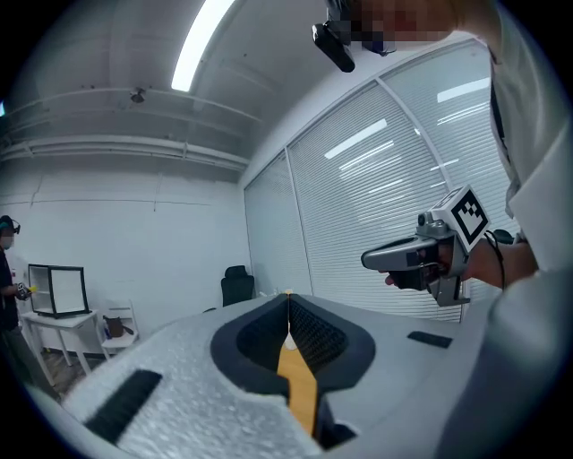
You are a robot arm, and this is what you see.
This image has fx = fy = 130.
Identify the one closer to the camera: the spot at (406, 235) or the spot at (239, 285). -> spot at (406, 235)
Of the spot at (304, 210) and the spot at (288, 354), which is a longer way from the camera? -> spot at (304, 210)
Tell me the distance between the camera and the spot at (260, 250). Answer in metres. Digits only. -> 1.8
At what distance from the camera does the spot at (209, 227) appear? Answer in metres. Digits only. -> 2.0
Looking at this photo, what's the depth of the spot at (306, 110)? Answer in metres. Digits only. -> 1.2
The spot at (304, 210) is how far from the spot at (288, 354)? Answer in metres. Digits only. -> 1.1
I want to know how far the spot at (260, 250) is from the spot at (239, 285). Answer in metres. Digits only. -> 0.6
